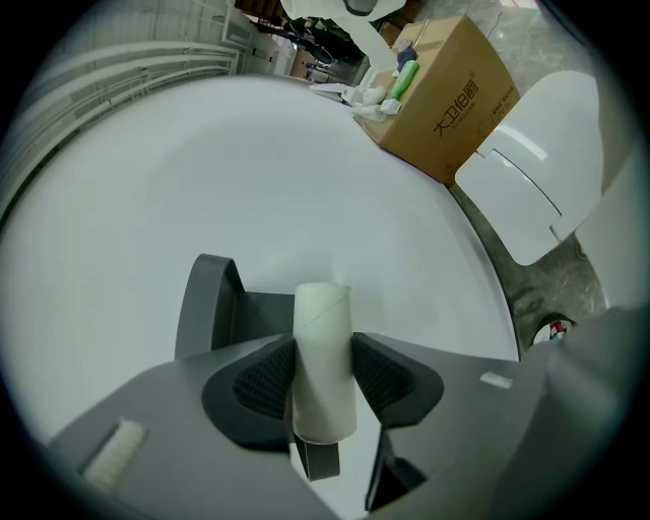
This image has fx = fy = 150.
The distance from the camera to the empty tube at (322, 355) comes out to 0.084 metres.
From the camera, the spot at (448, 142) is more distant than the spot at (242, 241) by 0.373 metres.
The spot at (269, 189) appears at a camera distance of 0.244 metres.
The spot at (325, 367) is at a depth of 0.082 metres.
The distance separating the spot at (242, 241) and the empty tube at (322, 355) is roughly 0.169 metres.
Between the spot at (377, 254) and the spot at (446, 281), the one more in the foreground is the spot at (377, 254).
